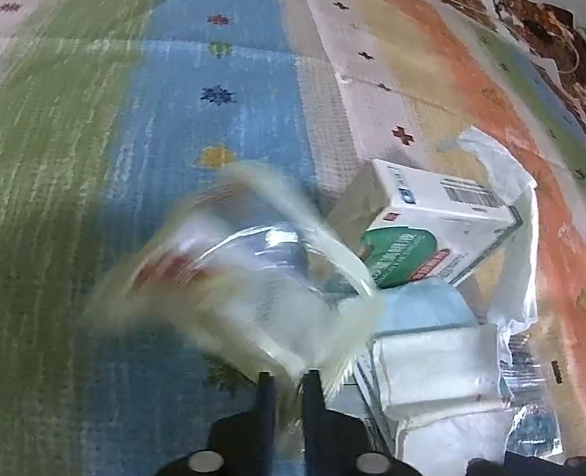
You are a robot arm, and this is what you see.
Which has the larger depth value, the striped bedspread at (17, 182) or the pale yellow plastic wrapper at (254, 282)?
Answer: the striped bedspread
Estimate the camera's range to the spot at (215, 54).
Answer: approximately 276 mm
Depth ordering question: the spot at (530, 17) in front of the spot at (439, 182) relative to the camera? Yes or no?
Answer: no
